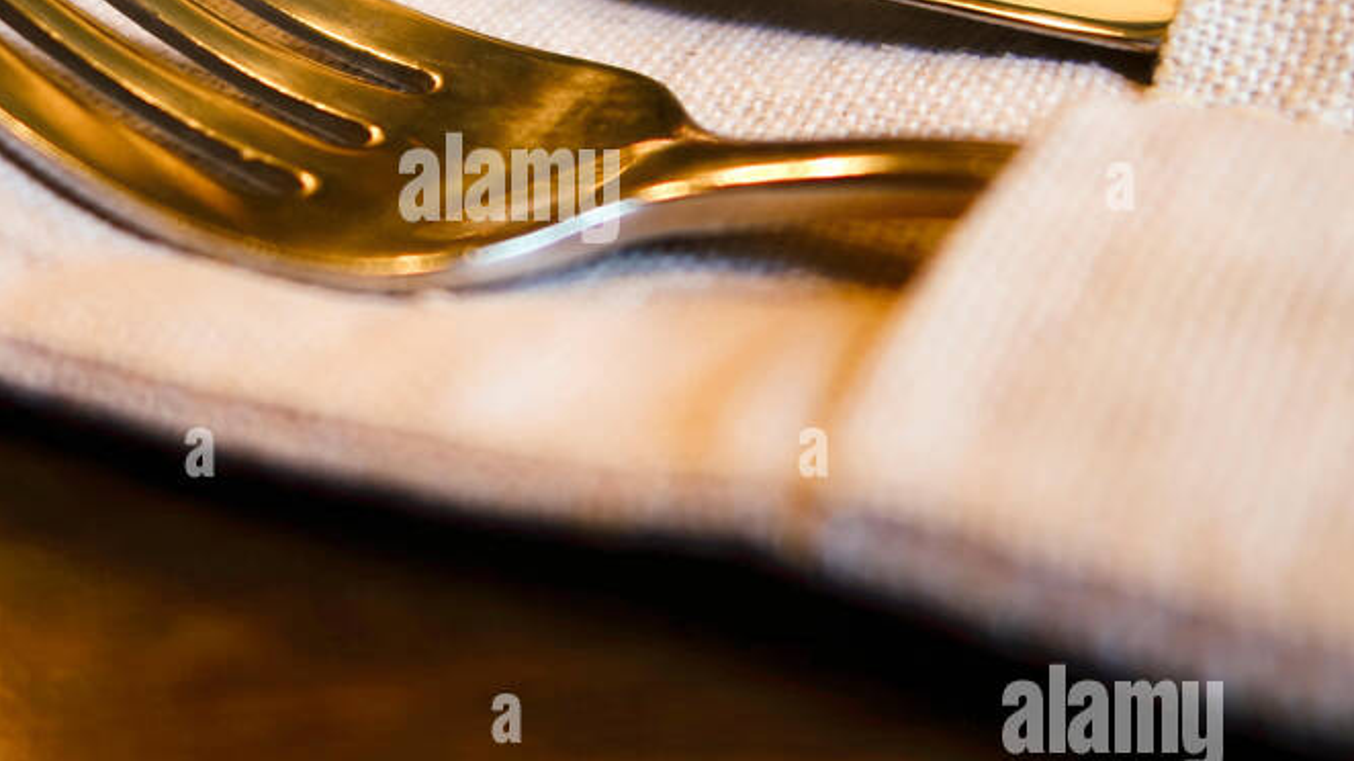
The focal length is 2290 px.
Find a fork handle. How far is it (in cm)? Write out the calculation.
Position in the image: (808, 181)
Opposite edges: (630, 189), (1005, 164)
Apparent span = √((1005 − 630)² + (189 − 164)²) = 376 px
Physical span ≈ 2.0 cm
Depth = focal length × physical span ÷ apparent span = 2290 × 2.0 ÷ 376 = 12.2 cm
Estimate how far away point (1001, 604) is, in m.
0.102
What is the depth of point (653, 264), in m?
0.125
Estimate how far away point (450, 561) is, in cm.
11.2
